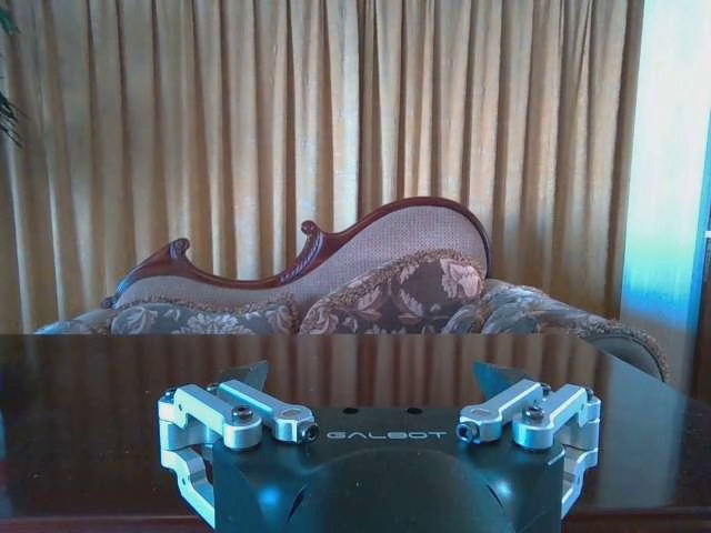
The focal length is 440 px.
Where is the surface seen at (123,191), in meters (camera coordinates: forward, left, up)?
(2.378, 1.248, 0.428)

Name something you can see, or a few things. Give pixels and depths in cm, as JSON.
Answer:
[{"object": "bare tabletop", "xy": [333, 360], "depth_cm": 62.4}]

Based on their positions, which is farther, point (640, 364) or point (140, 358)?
point (640, 364)

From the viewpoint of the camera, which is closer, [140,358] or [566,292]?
[140,358]

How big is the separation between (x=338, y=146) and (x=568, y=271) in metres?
1.53

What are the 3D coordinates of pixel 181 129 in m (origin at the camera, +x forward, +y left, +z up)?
(2.340, 0.914, 0.757)

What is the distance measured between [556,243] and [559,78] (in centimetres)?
92.8

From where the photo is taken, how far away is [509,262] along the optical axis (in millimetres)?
2542

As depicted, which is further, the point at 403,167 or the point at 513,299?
the point at 403,167

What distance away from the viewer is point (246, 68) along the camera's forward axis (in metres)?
2.31

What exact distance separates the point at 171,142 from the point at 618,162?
2.50m

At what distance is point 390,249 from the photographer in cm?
184.7

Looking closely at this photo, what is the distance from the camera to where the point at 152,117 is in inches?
91.75

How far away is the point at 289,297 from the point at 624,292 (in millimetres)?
1625

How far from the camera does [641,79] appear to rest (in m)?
2.00

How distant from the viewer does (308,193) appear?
94.52 inches

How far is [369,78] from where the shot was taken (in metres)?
2.36

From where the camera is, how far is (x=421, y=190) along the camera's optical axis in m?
2.44
